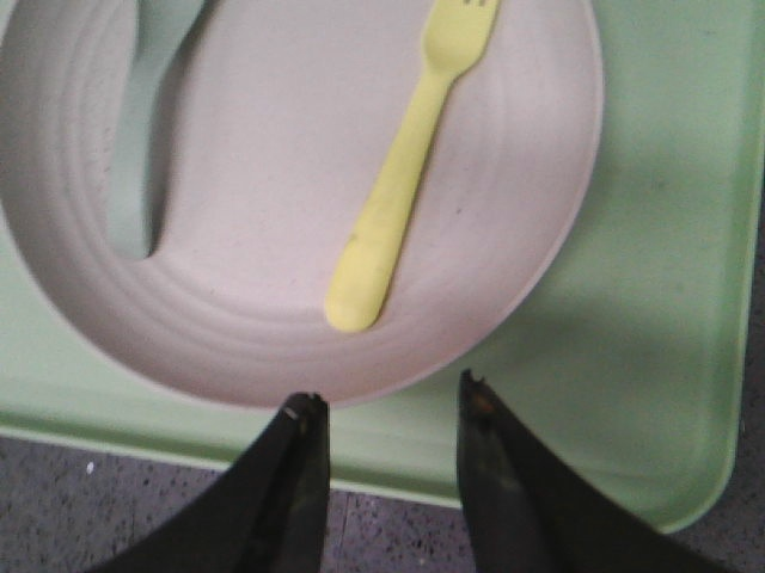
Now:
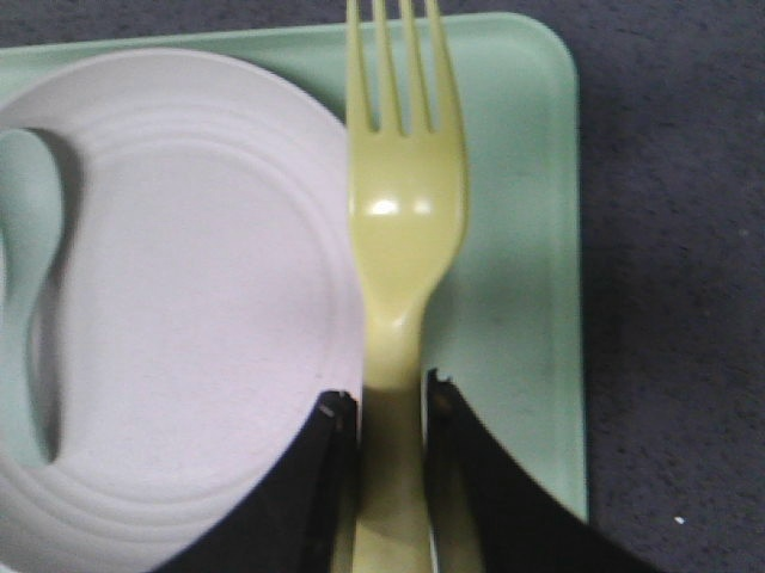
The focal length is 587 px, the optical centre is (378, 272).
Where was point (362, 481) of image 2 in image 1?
on the gripper
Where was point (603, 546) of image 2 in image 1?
on the gripper
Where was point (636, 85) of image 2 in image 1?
out of view
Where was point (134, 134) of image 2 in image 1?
out of view
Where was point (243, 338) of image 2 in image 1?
[381, 158]
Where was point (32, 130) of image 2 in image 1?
out of view
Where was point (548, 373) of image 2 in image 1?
[708, 246]
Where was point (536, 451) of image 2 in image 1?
[682, 326]
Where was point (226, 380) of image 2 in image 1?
[355, 199]
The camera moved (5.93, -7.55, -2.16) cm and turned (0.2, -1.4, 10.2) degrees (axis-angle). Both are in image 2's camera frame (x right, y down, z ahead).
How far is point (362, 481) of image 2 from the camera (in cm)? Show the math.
Same point in image 1: it moves with the camera, so can't triangulate
Depth by eye ≈ 11.2 cm
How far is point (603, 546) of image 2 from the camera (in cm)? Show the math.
Same point in image 1: it moves with the camera, so can't triangulate
Depth by eye ≈ 6.5 cm
